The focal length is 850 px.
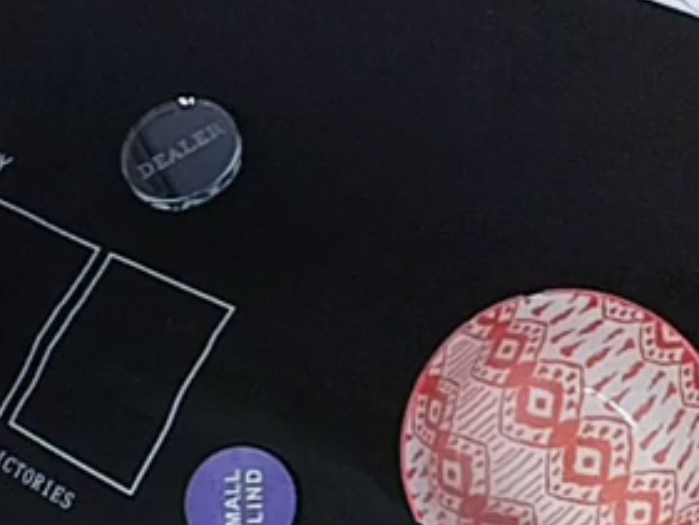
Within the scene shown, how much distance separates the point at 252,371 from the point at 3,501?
0.127 meters

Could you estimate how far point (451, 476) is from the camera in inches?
12.28

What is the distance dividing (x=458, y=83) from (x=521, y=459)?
19.0cm

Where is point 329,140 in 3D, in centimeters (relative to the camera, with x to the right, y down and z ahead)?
(-0.9, -5.9, 40.7)

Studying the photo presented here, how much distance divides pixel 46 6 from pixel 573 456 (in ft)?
1.271

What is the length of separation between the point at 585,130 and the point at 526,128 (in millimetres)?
29

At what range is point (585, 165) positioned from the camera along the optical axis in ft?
1.271

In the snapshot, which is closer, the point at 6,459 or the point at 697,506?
the point at 697,506

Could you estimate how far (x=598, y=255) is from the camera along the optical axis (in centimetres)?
36.7

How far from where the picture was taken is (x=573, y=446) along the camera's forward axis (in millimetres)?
324

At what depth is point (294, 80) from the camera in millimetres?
425

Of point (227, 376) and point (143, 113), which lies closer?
point (227, 376)

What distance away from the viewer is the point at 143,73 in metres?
0.439

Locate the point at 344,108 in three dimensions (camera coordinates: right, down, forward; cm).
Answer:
(-0.2, -7.6, 41.5)

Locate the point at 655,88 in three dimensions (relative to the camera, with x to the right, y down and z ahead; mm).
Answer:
(154, -88, 402)

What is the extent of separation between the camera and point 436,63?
1.381 ft

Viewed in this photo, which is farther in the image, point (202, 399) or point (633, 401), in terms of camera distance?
point (202, 399)

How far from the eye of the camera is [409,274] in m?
0.372

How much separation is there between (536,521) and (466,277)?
0.111 m

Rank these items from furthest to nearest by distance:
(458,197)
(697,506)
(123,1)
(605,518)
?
(123,1), (458,197), (605,518), (697,506)

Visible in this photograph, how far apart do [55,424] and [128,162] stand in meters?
0.134

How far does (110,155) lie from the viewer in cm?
41.9

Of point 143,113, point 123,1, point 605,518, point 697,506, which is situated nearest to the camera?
point 697,506
